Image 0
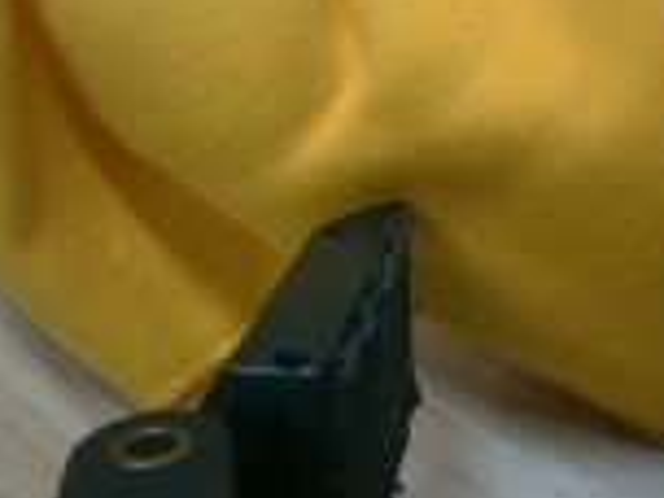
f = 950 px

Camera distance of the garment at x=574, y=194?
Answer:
9.3 cm.
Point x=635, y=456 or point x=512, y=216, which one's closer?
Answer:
Point x=512, y=216.
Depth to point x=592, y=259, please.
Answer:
8.7 cm.
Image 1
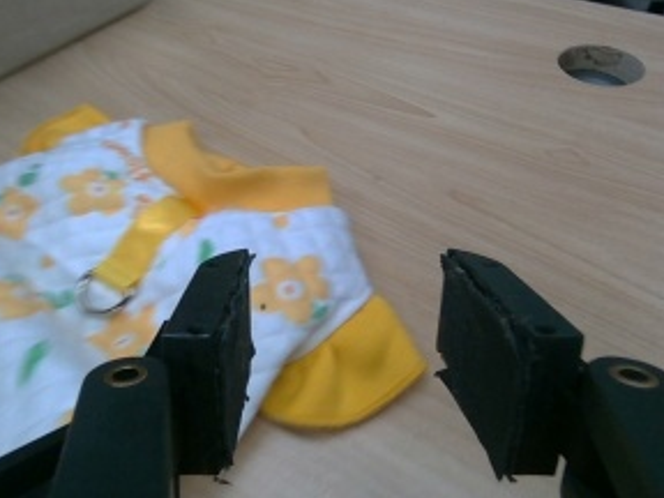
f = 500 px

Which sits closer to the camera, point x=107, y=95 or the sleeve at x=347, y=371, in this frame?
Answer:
The sleeve at x=347, y=371.
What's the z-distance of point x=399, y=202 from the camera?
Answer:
24.3 cm.
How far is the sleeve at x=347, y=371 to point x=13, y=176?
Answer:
18.4 cm.
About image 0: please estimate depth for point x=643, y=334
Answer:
9.5 cm.
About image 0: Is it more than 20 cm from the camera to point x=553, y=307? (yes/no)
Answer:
No.
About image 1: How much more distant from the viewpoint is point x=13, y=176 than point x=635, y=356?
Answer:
4.2 cm.
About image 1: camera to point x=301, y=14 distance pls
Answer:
37.7 cm.
